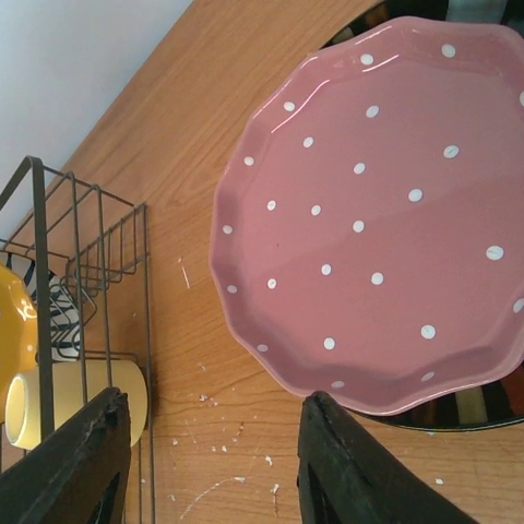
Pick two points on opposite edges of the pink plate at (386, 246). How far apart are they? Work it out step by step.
True span ≈ 19.1 cm
Edge pixels: (385, 24), (385, 414)
Span in the image = 414 - 24 = 390 px
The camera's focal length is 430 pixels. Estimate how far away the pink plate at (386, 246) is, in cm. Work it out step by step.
Distance from the camera = focal length * true span / span in the image = 430 * 19.1 / 390 = 21.1 cm
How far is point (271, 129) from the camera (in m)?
0.275
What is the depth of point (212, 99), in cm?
38.9
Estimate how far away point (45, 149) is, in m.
0.638
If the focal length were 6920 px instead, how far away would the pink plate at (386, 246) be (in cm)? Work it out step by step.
Distance from the camera = focal length * true span / span in the image = 6920 * 19.1 / 390 = 338.9 cm
